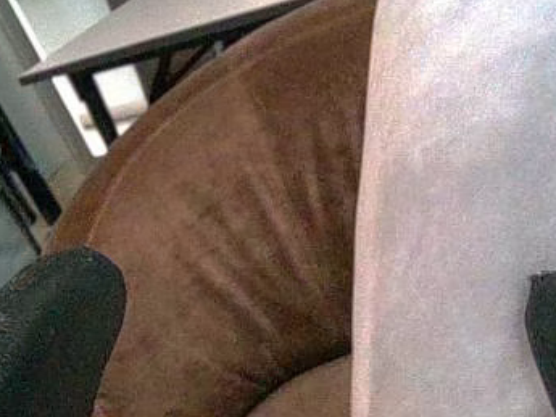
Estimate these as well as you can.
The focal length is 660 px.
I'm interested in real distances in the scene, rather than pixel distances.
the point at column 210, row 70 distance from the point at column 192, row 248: 8 inches
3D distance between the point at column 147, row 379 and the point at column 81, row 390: 24 inches
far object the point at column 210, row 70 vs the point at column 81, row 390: the point at column 210, row 70
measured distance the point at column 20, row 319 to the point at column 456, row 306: 3 inches
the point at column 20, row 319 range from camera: 3 inches
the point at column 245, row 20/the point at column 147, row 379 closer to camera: the point at column 147, row 379
